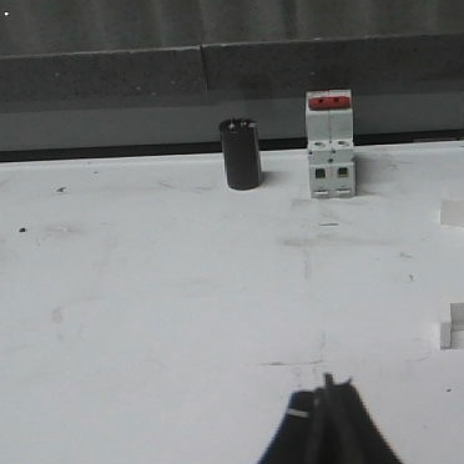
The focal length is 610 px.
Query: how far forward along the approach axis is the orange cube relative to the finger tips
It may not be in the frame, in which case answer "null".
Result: null
